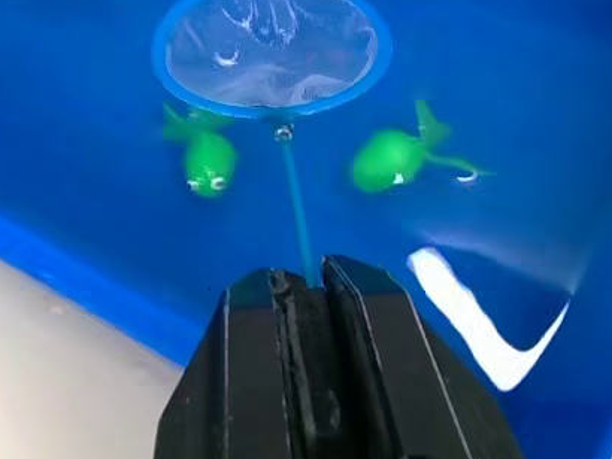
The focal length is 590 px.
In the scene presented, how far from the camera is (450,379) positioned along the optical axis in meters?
0.063

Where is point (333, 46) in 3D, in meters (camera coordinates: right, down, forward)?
(0.008, -0.057, 0.189)

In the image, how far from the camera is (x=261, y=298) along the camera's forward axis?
0.074 meters

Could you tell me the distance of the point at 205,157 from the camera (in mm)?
194

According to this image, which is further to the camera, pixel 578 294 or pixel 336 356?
pixel 578 294

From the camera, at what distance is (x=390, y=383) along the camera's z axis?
0.201 feet

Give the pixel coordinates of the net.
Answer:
(272, 43)

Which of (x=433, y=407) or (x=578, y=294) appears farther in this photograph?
(x=578, y=294)

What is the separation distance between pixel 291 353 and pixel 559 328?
0.136 meters

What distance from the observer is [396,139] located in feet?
0.632

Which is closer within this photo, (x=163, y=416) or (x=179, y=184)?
(x=163, y=416)

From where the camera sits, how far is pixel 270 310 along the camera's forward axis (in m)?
0.072

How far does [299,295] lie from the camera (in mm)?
79

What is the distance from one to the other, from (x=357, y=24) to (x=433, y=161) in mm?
50

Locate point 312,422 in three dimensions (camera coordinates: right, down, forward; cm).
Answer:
(0.1, 2.1, 6.2)

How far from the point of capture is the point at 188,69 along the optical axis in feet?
0.611
